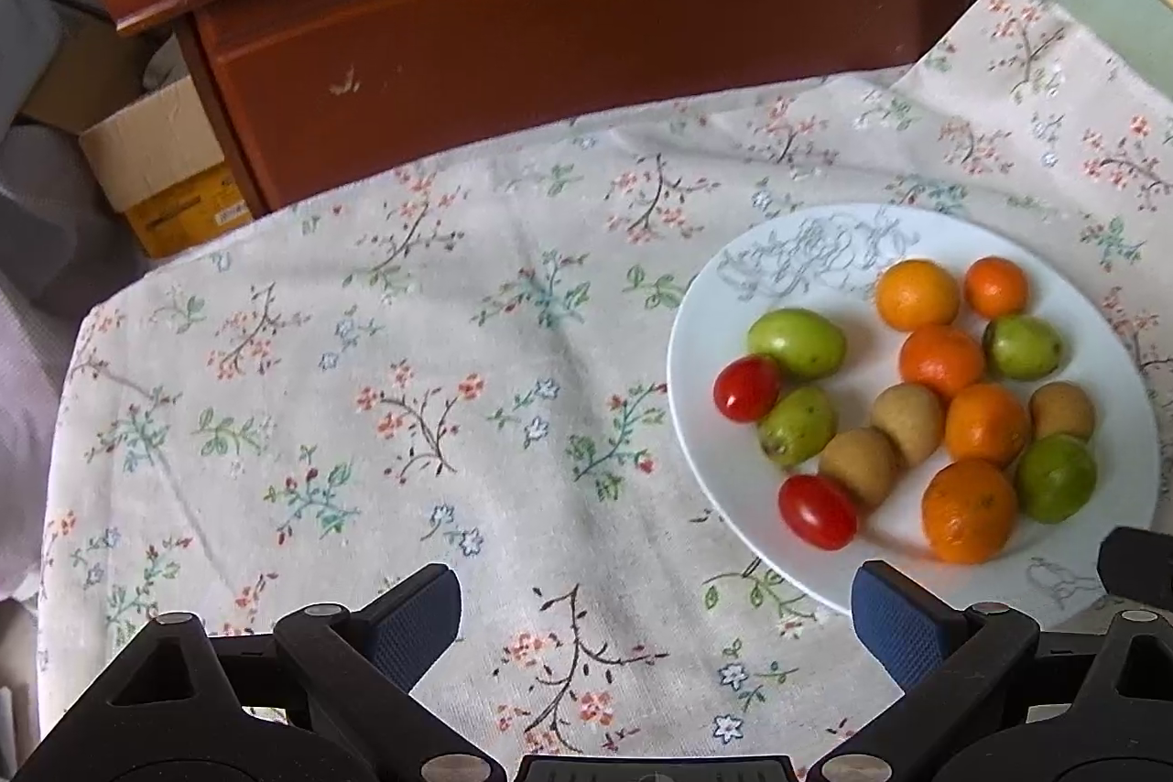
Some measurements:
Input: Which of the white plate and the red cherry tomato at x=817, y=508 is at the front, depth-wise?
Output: the red cherry tomato
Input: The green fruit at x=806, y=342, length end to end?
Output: approx. 3 centimeters
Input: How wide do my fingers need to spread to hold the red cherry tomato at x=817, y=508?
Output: approx. 2 centimeters
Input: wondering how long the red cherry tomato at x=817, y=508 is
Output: approx. 3 centimeters
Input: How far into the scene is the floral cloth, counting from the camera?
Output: approx. 27 centimeters
